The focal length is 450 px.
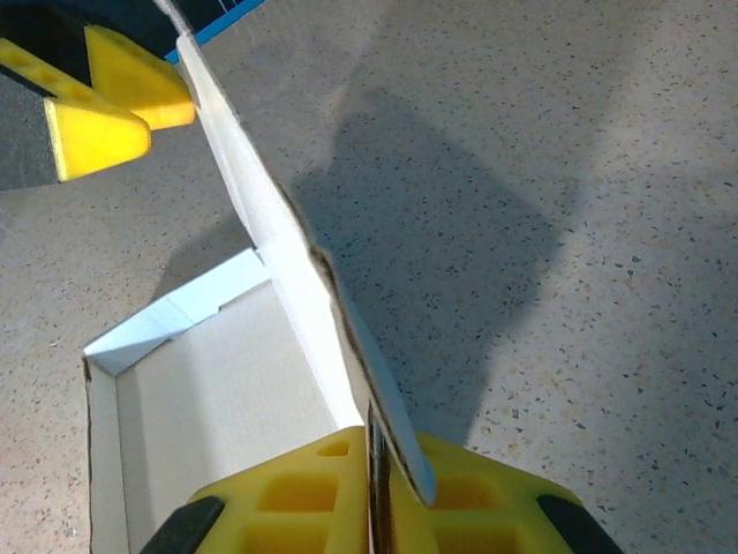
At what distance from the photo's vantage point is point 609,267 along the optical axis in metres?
0.239

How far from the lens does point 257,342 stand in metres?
0.285

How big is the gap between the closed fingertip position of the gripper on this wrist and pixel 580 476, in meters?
0.140

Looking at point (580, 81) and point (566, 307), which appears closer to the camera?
point (566, 307)

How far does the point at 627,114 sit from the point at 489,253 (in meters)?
0.138

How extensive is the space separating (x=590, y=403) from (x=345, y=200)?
0.211 metres

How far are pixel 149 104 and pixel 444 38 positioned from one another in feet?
0.949

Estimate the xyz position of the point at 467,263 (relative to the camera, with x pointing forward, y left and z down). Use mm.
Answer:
(269, -58, -11)

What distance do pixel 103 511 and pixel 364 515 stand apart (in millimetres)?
241

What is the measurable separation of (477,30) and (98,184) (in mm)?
411

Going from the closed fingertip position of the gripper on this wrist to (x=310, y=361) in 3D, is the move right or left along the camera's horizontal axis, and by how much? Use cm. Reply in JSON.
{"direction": "left", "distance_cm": 3.6}

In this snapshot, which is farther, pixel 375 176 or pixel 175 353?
pixel 375 176

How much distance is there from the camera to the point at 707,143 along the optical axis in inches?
10.36

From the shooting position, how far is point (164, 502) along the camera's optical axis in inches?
9.61

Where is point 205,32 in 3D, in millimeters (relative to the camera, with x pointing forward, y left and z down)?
(646, 238, -359)

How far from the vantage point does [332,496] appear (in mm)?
70

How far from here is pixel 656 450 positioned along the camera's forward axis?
0.187m

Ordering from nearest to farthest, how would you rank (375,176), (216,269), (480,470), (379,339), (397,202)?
(480,470) → (379,339) → (216,269) → (397,202) → (375,176)

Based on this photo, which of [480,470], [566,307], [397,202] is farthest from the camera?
[397,202]

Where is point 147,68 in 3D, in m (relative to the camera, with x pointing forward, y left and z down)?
(0.235, 0.117, -0.112)

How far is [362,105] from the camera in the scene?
1.306 ft

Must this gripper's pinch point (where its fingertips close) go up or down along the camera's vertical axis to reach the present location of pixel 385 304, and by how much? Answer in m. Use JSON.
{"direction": "up", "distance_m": 0.021}

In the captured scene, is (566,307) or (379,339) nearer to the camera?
(566,307)

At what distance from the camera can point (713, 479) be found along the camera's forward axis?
0.176 meters

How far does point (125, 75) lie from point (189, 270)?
151 millimetres

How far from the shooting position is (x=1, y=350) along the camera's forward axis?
36.6 centimetres

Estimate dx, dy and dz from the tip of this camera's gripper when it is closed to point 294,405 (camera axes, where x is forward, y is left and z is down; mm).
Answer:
(159, 44, 35)
